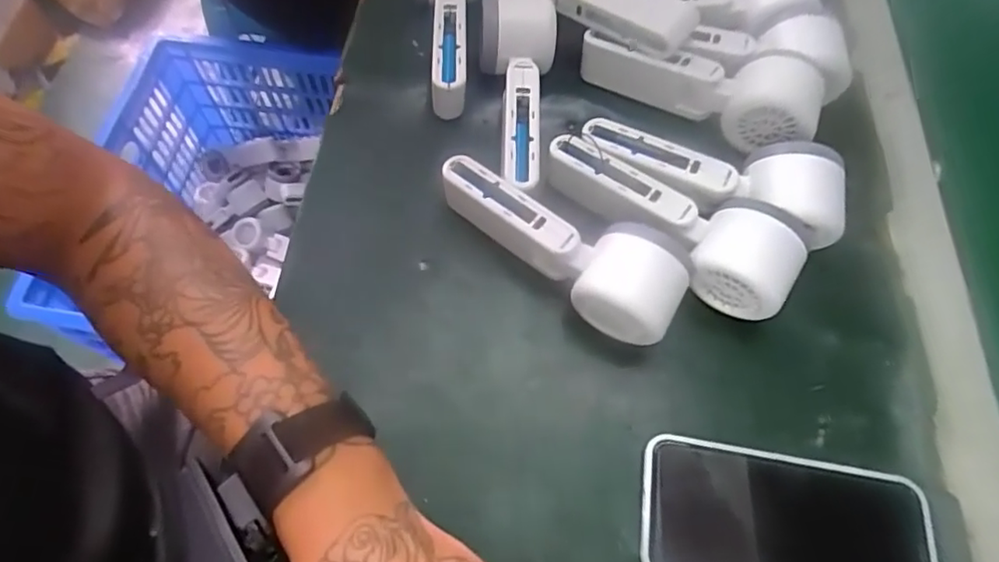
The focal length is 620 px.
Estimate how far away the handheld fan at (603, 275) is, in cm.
38.5
